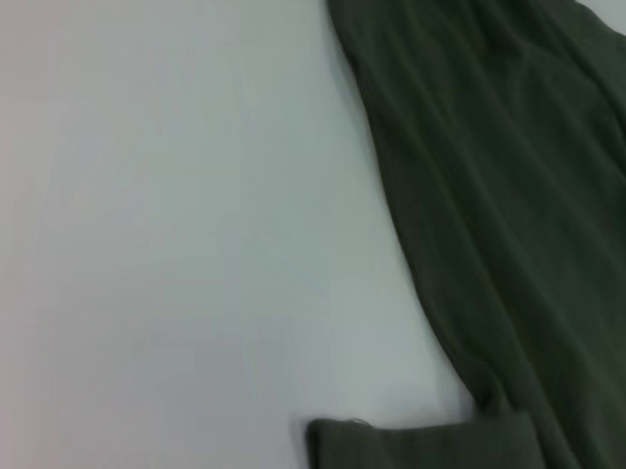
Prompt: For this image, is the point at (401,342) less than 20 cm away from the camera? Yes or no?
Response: No

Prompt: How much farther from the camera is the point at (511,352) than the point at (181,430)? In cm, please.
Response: Around 9.7 cm

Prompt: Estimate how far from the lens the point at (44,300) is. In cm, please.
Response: Around 20.4 cm

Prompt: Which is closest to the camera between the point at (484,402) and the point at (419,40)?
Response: The point at (484,402)

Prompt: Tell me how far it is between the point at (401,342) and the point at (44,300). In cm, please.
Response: Around 12.6 cm

